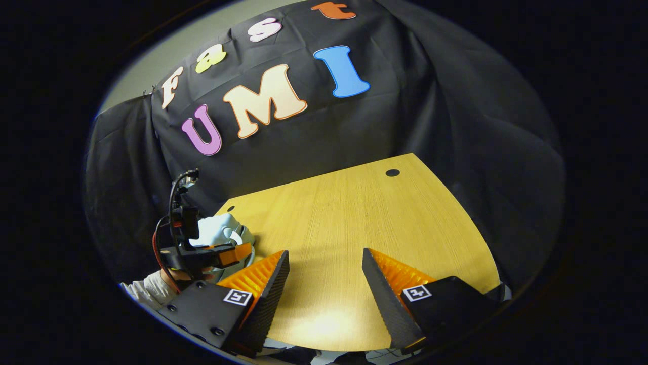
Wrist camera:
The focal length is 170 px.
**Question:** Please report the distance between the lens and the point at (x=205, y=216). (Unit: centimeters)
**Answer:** It's roughly 111.3 centimeters from the lens.

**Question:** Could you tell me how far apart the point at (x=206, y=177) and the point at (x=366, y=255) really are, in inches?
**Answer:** It comes to 46.4 inches.

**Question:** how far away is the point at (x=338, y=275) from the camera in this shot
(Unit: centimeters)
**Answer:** It's 33.4 centimeters away.

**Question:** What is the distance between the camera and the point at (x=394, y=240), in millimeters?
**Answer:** Looks like 364 millimeters.

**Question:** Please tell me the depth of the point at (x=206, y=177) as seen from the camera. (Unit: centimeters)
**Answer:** That's 92.2 centimeters.

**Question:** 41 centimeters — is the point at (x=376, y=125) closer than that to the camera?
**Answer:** No.

